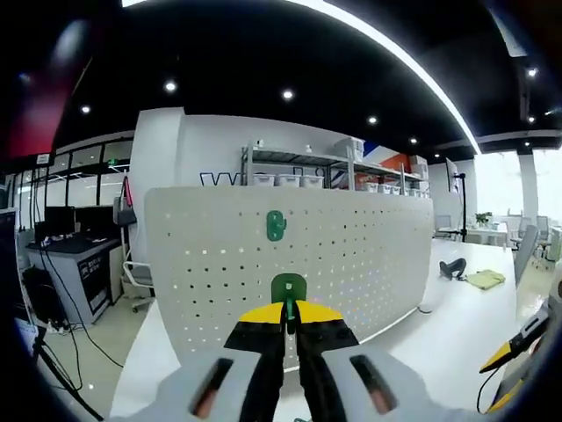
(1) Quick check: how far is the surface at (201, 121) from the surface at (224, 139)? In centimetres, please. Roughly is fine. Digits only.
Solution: 49
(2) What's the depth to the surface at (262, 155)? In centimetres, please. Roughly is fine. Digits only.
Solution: 234
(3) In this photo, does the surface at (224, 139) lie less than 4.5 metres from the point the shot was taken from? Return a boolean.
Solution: True
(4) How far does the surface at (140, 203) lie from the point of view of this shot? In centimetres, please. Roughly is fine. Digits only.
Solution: 185
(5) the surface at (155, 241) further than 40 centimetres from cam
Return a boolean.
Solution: False
